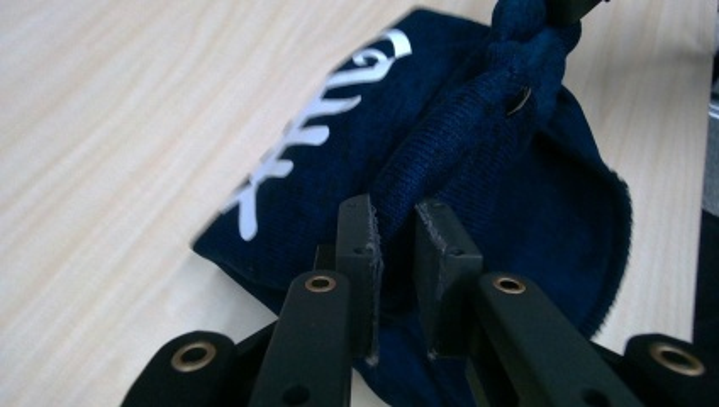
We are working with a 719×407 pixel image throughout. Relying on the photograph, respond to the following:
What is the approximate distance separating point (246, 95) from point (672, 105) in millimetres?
300

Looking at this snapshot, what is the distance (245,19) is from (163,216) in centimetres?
16.8

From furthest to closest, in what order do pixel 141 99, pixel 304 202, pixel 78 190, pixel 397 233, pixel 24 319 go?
pixel 141 99 > pixel 78 190 > pixel 24 319 > pixel 304 202 > pixel 397 233

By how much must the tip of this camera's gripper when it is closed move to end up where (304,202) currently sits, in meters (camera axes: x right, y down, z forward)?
(-0.034, -0.007, 0.047)

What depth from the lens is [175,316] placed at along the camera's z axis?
0.615 feet

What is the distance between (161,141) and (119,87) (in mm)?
59

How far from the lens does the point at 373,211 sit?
0.317 feet

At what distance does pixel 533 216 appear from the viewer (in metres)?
0.204

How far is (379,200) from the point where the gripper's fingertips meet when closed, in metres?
0.019

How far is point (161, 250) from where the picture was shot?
0.202 m

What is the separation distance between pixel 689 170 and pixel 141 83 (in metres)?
0.370

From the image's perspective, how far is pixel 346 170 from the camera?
0.529 ft

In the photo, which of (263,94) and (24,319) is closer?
(24,319)

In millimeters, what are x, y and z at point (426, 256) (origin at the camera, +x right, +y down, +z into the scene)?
(16, 12, 83)

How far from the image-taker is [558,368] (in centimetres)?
5.0

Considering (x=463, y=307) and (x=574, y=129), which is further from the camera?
(x=574, y=129)

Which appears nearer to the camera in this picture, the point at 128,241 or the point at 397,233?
the point at 397,233

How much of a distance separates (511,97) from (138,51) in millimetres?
271

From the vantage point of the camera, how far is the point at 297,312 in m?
0.064

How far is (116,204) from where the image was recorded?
0.700 feet

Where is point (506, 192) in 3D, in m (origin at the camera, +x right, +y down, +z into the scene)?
(0.085, -0.006, 0.209)

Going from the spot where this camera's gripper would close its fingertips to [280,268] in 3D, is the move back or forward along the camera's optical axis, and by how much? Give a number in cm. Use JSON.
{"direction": "forward", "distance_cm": 3.7}

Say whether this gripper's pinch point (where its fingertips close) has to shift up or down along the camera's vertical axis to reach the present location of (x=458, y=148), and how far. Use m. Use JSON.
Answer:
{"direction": "up", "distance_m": 0.021}

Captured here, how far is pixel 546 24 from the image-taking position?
0.142m

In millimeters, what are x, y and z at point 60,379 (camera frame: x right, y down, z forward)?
(-142, 84, 174)

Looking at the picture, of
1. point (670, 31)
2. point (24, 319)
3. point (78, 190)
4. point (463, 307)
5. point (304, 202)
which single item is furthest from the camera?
point (670, 31)

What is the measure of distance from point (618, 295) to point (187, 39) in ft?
1.077
